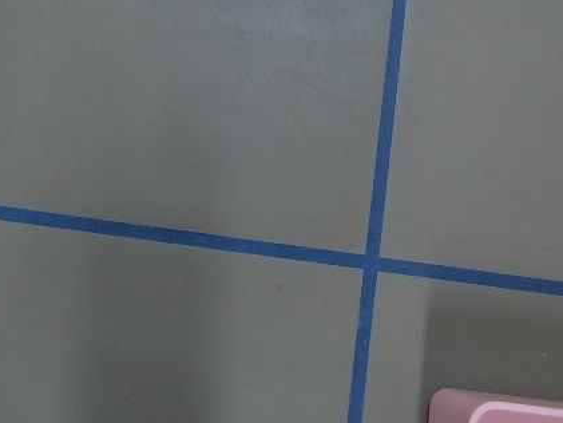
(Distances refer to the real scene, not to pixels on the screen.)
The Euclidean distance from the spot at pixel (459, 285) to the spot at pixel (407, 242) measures 4.7 centimetres.
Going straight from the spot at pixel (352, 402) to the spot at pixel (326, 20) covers 27.5 centimetres.
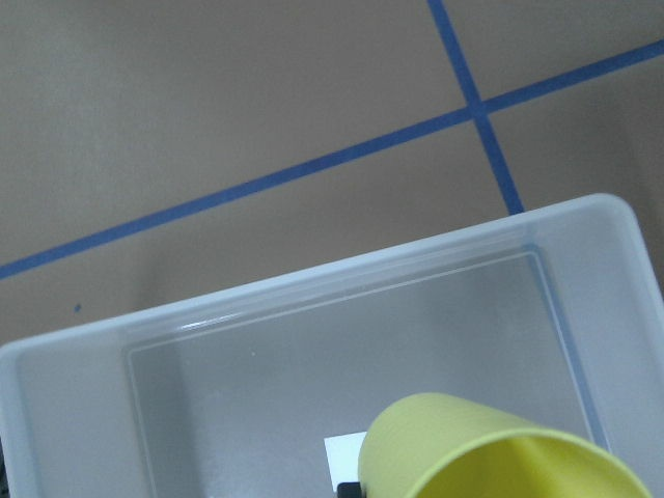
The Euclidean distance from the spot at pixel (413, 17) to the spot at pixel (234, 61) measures 13.1 centimetres.
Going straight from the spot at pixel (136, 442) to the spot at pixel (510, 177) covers 31.3 centimetres.
